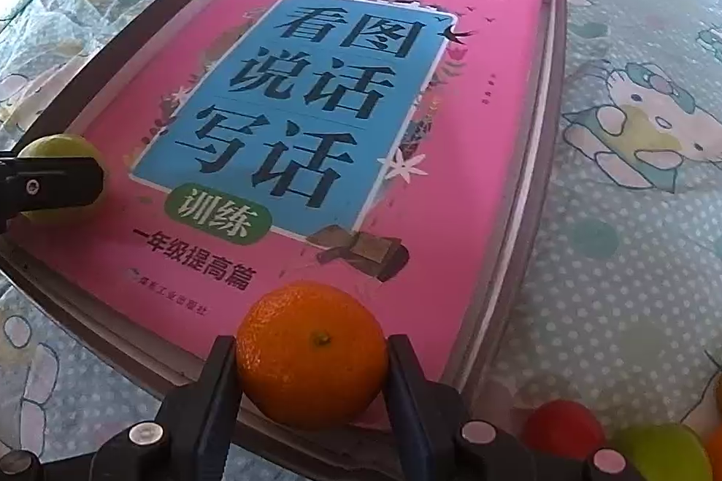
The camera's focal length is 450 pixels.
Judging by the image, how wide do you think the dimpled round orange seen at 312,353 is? About 3.7 centimeters
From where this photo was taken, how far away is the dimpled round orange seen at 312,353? About 10.1 centimeters
